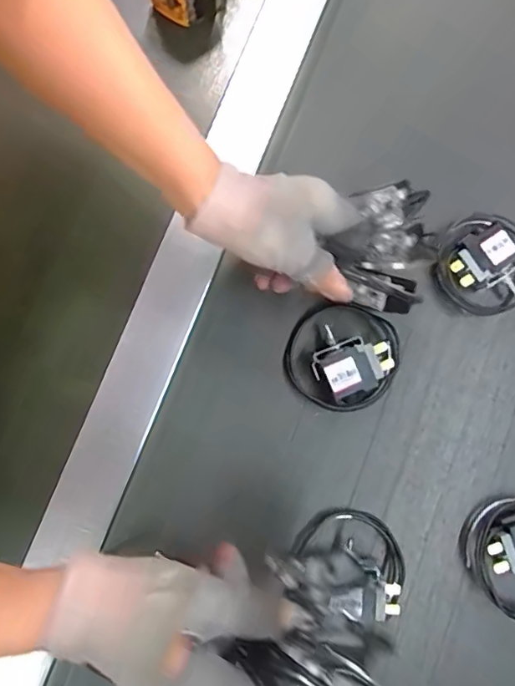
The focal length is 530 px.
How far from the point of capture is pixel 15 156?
0.496 meters

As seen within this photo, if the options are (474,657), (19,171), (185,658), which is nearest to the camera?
(185,658)

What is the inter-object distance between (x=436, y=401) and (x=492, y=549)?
11.6 cm

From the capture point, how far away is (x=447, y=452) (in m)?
0.431

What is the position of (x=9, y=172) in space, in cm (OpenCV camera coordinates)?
(-22.9, -15.8, 49.6)

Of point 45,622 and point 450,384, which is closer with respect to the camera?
point 45,622

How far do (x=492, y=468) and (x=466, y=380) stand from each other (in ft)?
0.239

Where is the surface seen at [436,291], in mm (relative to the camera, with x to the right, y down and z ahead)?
(148, -43, 434)

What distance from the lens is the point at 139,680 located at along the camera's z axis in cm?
26.4

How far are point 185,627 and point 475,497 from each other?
270mm

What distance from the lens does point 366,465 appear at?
430mm

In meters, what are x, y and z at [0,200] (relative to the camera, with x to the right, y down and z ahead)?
(-0.236, -0.132, 0.495)

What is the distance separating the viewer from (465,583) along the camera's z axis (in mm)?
426

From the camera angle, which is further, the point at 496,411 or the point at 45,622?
the point at 496,411

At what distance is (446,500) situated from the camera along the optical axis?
428mm

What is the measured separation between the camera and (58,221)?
20.27 inches

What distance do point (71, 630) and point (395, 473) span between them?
0.860ft

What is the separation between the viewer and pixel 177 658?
259 millimetres

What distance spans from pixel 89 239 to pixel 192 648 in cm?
38.5

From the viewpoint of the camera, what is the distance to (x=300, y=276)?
0.347 meters

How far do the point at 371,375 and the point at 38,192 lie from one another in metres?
0.353

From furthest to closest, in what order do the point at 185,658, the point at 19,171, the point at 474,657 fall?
the point at 19,171, the point at 474,657, the point at 185,658

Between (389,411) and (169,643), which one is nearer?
(169,643)
